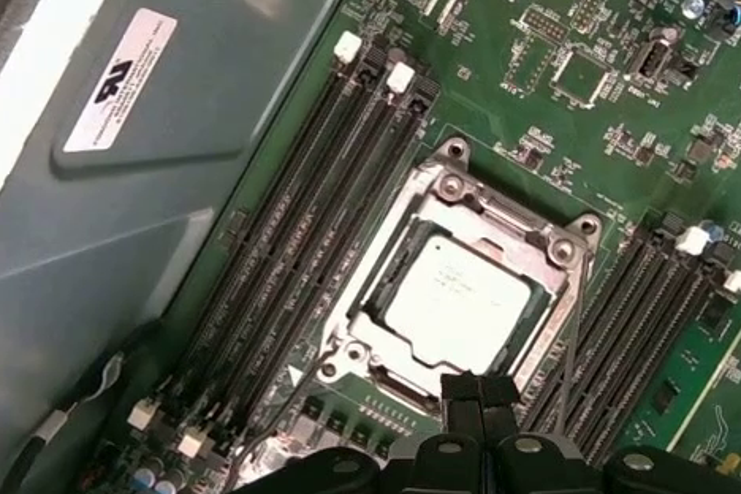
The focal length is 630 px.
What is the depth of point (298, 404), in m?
0.232
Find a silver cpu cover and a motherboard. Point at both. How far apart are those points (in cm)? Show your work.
Silver cpu cover: pixel (463, 284), depth ≈ 22.2 cm
Motherboard: pixel (537, 168), depth ≈ 22.9 cm
Offset in the image plane ≈ 4.9 cm
Depth offset = 22.9 - 22.2 = 0.7 cm
Straight-line distance = sqrt(offset in the image plane^2 + depth offset^2) = sqrt(4.9^2 + 0.7^2) = 4.9 cm
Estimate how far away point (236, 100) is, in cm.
18.7
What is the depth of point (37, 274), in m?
0.131
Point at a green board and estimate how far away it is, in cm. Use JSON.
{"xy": [529, 60], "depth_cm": 22.7}
